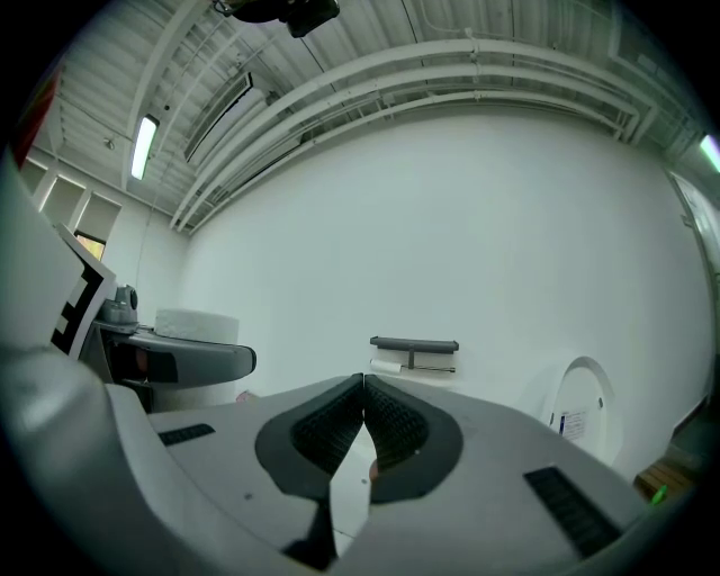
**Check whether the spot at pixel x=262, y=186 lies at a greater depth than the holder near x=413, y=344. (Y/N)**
Y

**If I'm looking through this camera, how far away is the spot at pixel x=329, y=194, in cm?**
103.6 centimeters

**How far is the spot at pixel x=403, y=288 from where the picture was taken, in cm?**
69.5 centimeters

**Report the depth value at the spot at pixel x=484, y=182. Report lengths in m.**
0.660 meters

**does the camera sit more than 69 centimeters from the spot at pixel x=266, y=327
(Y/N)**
Y

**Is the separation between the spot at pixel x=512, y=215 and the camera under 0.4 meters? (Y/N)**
N

